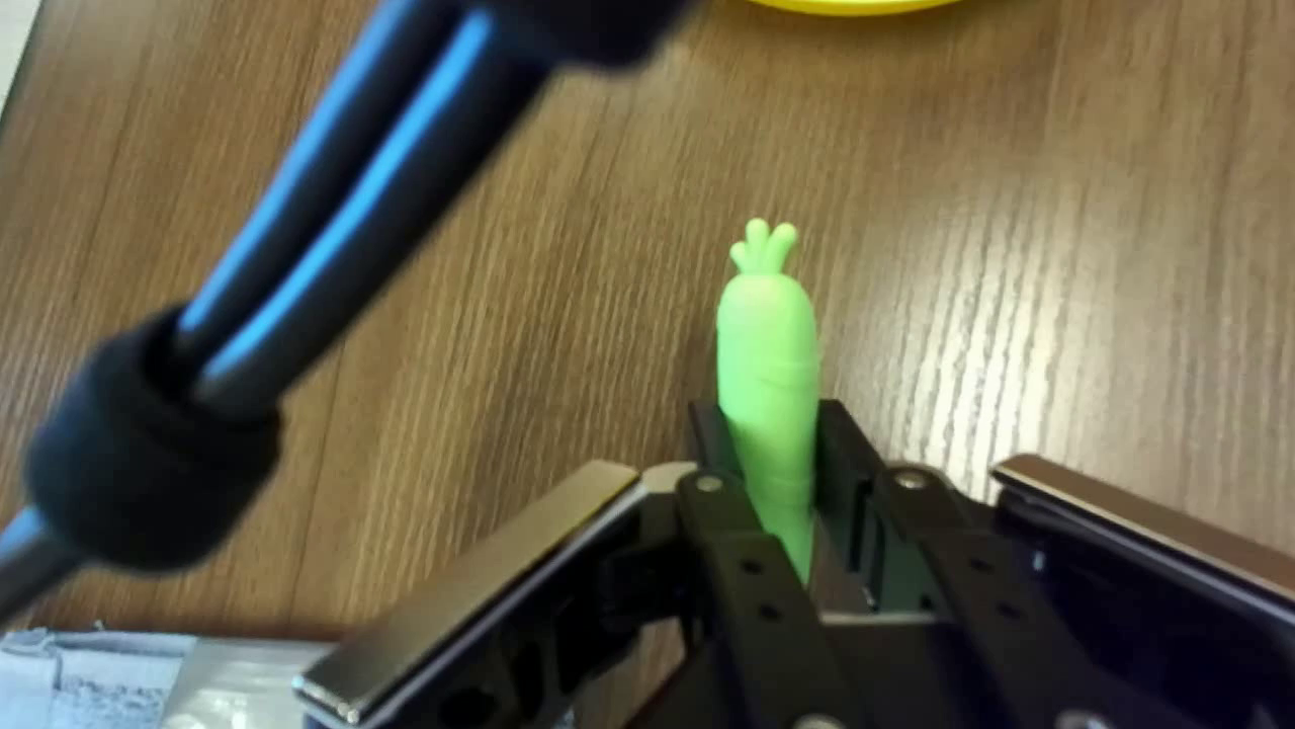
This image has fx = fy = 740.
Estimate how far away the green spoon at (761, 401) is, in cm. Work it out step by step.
True size ≈ 2.2 cm
Edges: (717, 402), (819, 400)
Size in pixels = √((819 − 717)² + (402 − 400)²) = 102 px
Depth = focal length × true size / size in pixels = 740 × 2.2 / 102 = 16.0 cm
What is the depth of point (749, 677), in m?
0.077
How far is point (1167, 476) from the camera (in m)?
0.184
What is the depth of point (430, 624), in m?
0.093
